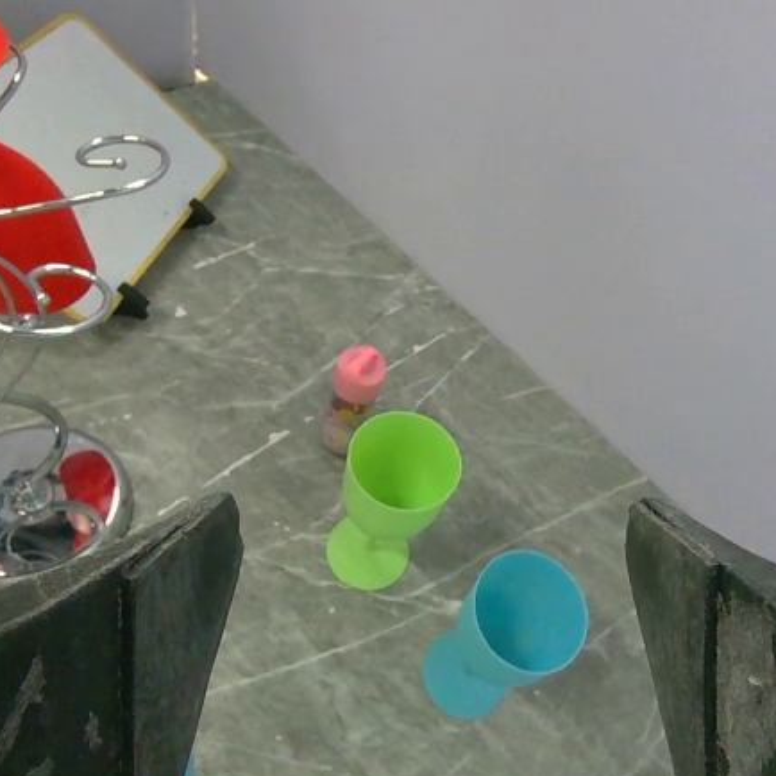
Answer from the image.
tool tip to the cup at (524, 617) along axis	14.3 cm
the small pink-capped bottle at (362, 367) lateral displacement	Left by 8.0 cm
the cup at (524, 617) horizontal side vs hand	Right
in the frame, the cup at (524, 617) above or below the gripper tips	Below
